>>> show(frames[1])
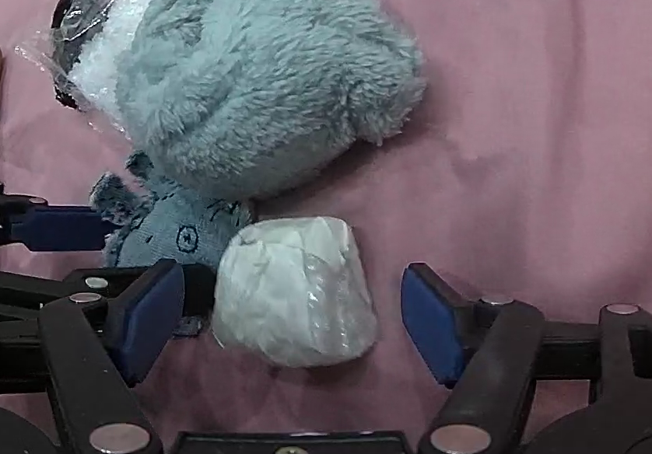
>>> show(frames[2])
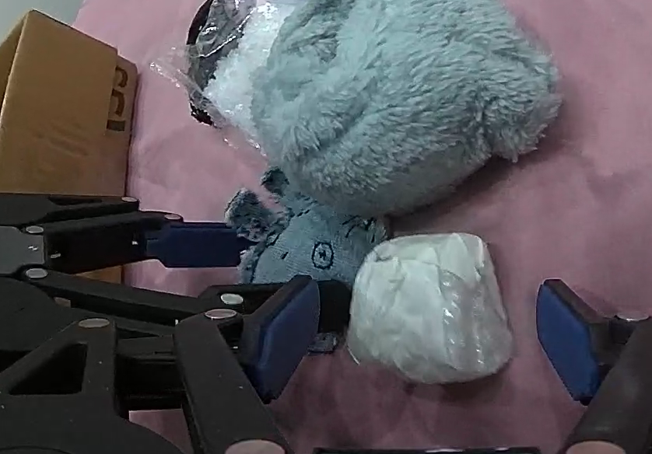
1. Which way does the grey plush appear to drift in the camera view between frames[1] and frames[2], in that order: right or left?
right
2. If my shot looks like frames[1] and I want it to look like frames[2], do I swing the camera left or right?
left
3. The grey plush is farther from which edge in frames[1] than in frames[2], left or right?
right
